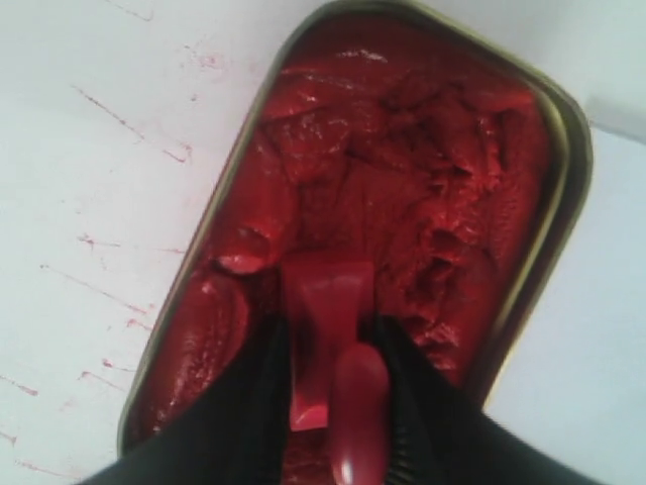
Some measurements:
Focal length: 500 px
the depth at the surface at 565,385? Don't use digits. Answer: eighteen centimetres
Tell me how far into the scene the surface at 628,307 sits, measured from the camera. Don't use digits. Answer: eighteen centimetres
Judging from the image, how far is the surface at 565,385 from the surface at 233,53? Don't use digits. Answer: seventeen centimetres
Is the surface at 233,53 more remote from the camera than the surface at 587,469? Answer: no
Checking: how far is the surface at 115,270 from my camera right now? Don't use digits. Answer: eighteen centimetres
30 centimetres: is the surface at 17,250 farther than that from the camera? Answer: no
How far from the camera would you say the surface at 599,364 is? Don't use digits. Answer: eighteen centimetres
